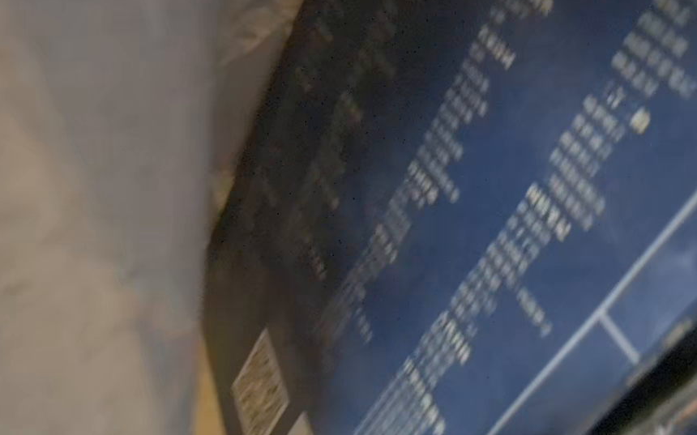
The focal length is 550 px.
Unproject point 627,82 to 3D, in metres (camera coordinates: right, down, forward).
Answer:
(0.043, -0.020, 0.078)

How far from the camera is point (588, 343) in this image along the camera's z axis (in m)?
0.078

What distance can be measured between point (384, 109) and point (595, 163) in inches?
2.32

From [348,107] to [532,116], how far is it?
59 mm

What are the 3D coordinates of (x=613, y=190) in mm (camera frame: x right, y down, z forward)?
(41, -4, 78)

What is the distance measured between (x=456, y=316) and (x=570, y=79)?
0.148 ft

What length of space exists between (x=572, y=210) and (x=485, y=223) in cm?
1.9

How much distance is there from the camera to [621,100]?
3.08 inches

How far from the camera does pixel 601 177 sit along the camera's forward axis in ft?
0.261

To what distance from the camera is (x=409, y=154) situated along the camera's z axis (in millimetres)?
120

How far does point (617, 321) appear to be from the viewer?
0.074 meters

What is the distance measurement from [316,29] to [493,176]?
7.9 cm

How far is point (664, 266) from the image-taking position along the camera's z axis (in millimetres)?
69

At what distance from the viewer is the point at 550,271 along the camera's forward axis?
3.37 inches

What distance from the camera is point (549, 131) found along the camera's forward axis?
90 mm

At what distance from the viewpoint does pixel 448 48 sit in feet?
0.376

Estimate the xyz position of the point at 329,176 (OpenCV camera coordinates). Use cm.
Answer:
(-0.3, -0.9, 14.5)

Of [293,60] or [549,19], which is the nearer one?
[549,19]
